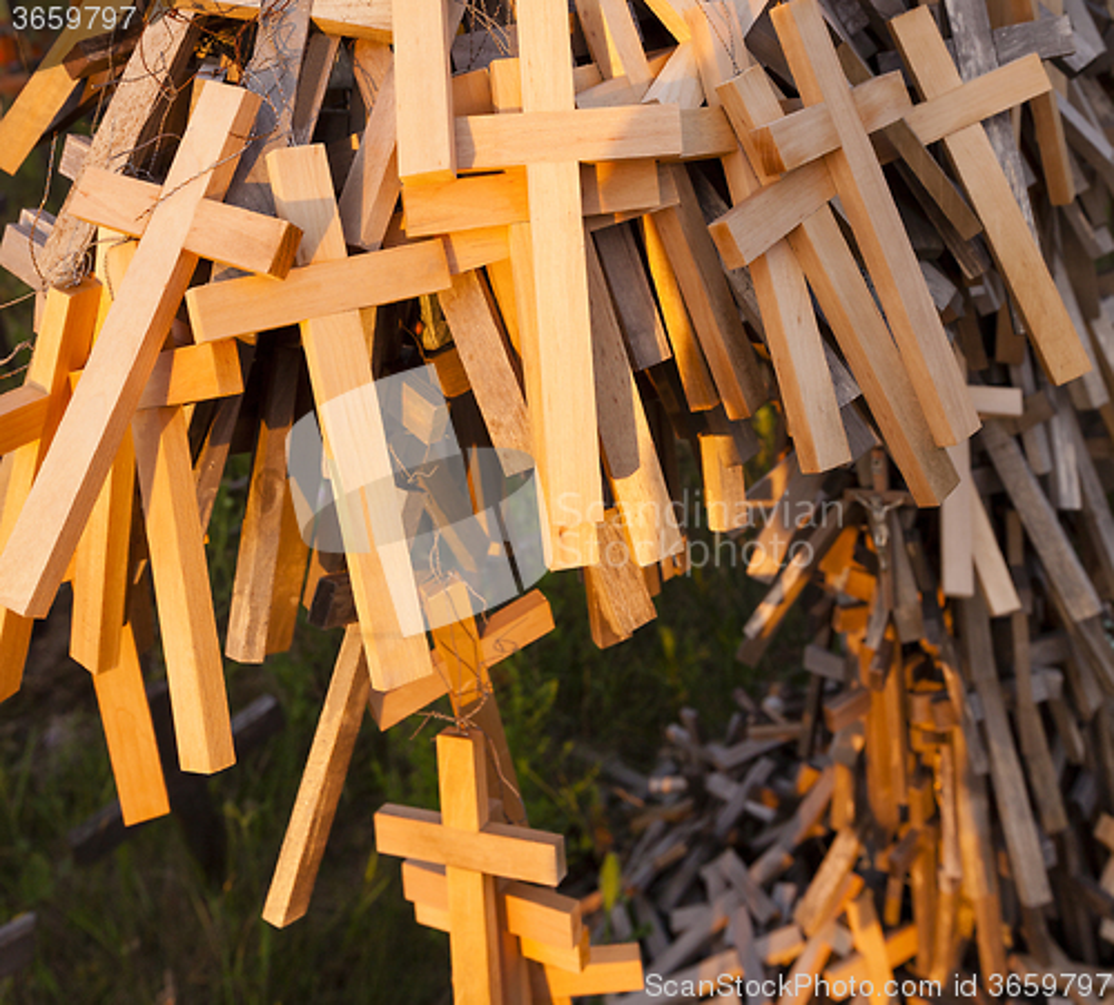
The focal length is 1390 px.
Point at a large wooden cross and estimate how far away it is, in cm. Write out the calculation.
Location: (832, 286)
Edges: (725, 81), (943, 495)
Size in pixels = sqrt((943 - 725)^2 + (495 - 81)^2) = 468 px
Physical size ≈ 29.0 cm
Depth = focal length * physical size / size in pixels = 1390 * 29.0 / 468 = 86.1 cm
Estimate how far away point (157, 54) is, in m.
0.864
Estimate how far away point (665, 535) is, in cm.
86.3
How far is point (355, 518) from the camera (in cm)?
81.7
